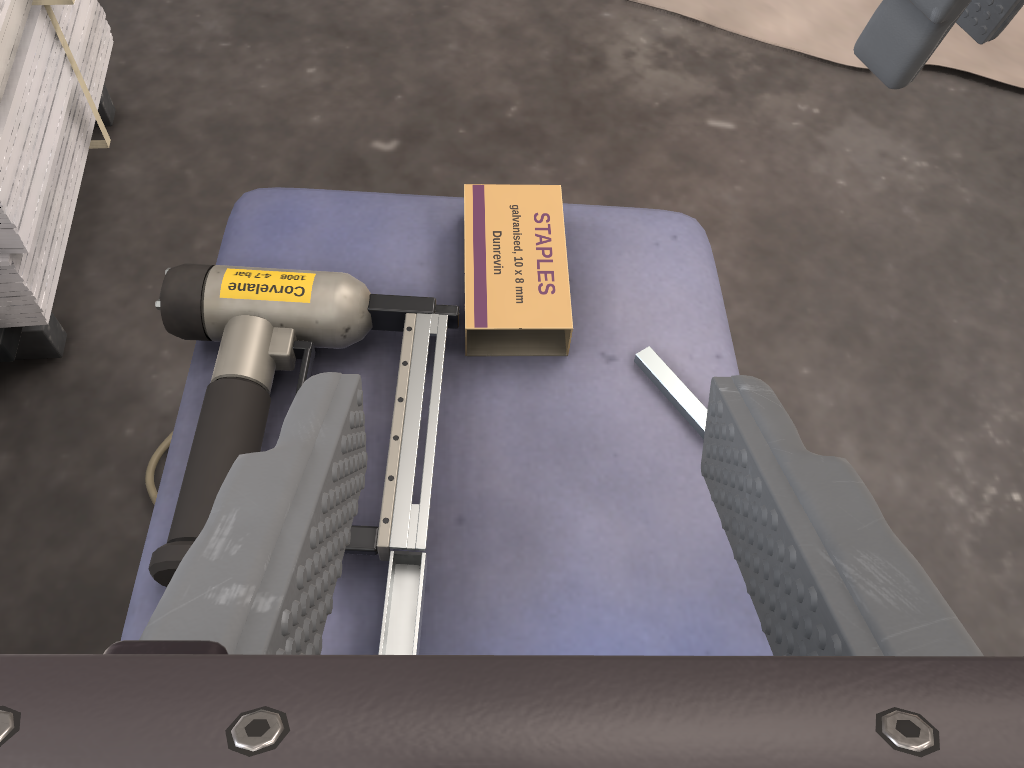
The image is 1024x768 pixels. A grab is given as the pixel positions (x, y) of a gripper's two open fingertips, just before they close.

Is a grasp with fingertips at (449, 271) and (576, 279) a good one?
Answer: Yes

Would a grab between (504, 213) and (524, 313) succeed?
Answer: No

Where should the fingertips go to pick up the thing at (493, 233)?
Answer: [[447, 276], [578, 276]]

